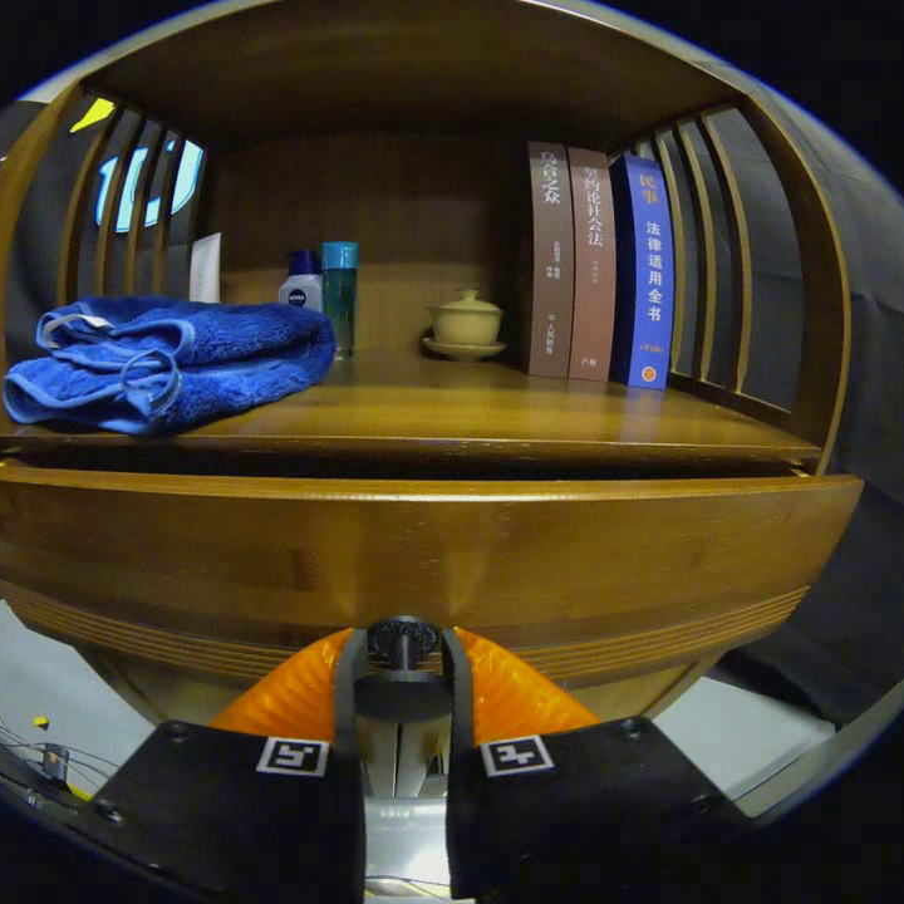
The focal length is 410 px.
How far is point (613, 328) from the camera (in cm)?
30.8
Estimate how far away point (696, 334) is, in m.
0.286
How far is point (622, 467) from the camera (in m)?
0.160
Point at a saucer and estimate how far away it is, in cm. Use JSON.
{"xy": [468, 353], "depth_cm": 38.2}
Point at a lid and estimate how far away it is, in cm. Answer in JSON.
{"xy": [340, 252], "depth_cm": 34.7}
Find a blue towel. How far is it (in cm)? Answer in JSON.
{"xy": [156, 365], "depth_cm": 15.6}
